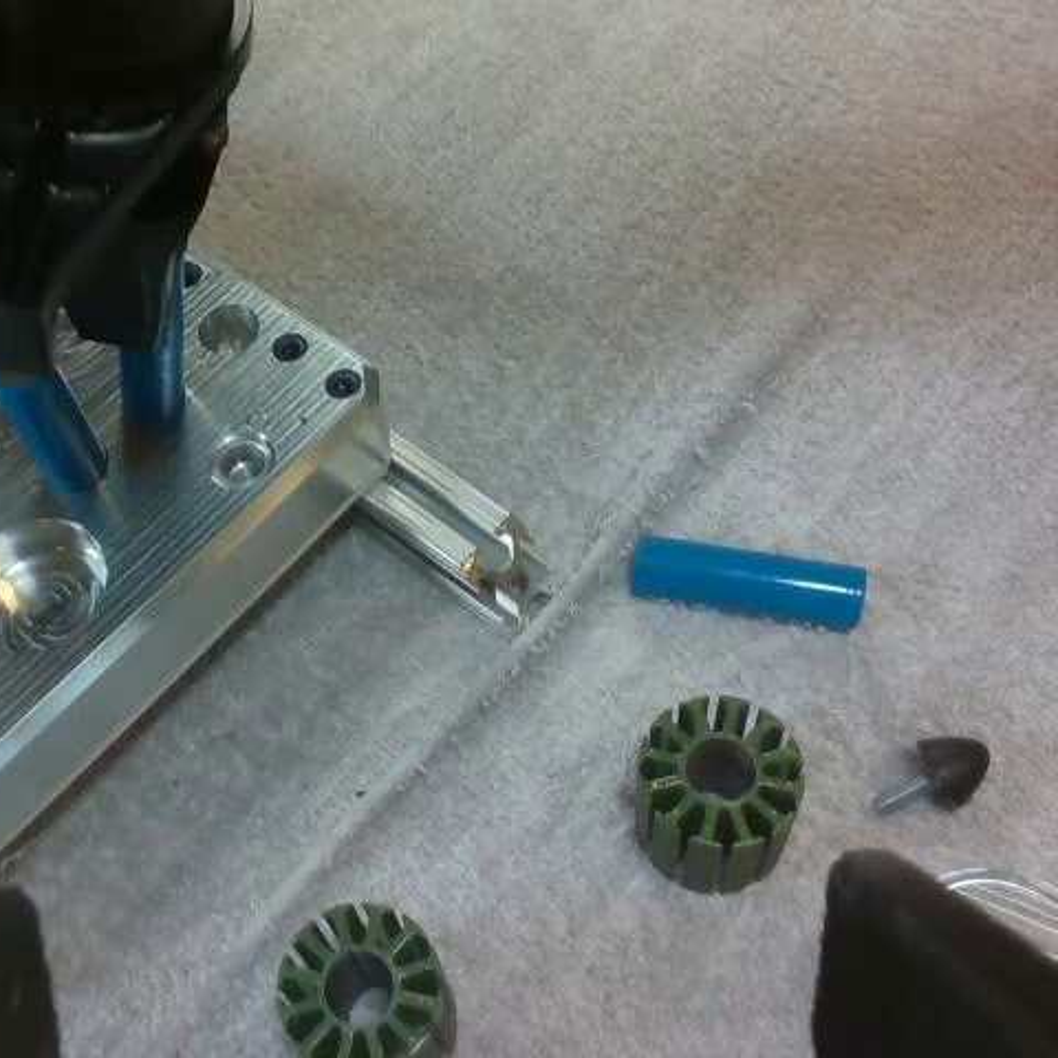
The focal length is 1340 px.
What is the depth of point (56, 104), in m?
0.266
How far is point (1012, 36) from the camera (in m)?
0.500
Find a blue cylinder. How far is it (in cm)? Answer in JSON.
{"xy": [684, 571], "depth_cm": 39.3}
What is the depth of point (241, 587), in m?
0.387
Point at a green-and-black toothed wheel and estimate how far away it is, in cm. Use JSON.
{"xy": [717, 772], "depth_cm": 34.2}
